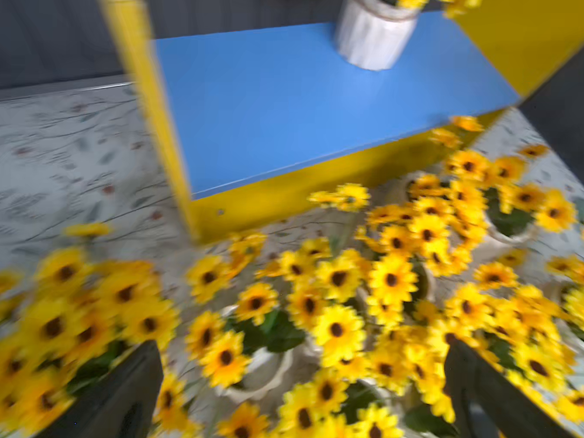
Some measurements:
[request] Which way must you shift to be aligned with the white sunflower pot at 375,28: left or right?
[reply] right
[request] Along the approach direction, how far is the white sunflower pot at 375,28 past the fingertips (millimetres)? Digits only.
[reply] 326
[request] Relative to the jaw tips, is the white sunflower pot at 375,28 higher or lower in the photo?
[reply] higher
